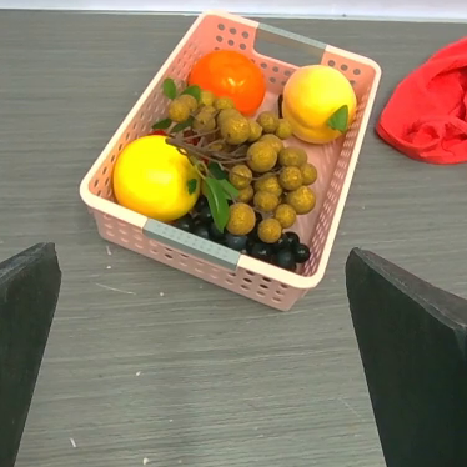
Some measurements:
- how far is the yellow round fruit at pixel <154, 179> off the gripper centerline, left or right?
- 4.6 cm to the left
- How far forward along the tool axis does the yellow round fruit at pixel <154, 179> sit relative to the gripper's fingertips?
- 19.9 cm
